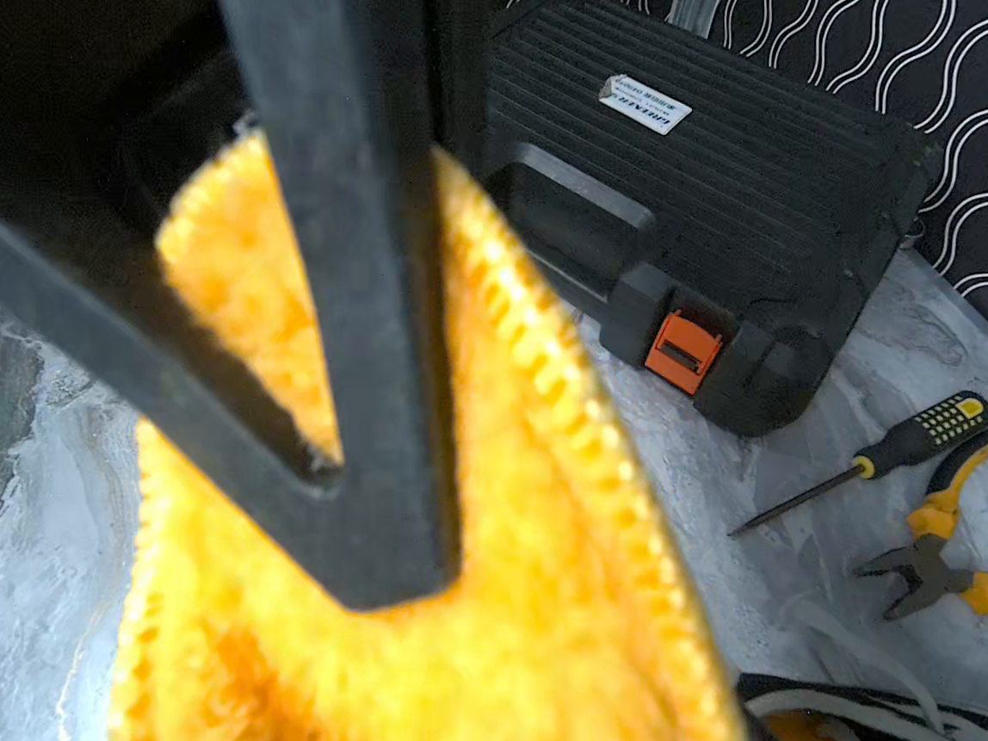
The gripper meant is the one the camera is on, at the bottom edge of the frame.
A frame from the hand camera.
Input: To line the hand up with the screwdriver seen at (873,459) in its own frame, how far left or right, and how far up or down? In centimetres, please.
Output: The in-plane displacement from the gripper axis to the screwdriver seen at (873,459) amounts to 24.2 centimetres right and 10.1 centimetres down.
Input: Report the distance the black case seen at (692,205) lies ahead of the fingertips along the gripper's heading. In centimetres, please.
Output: That'd be 33.9 centimetres.
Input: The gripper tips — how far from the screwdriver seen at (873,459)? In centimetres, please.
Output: approx 36.2 centimetres
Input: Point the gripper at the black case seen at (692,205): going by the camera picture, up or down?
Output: Looks like up.
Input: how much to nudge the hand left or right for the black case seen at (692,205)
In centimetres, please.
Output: For the black case seen at (692,205): 13.5 centimetres right.
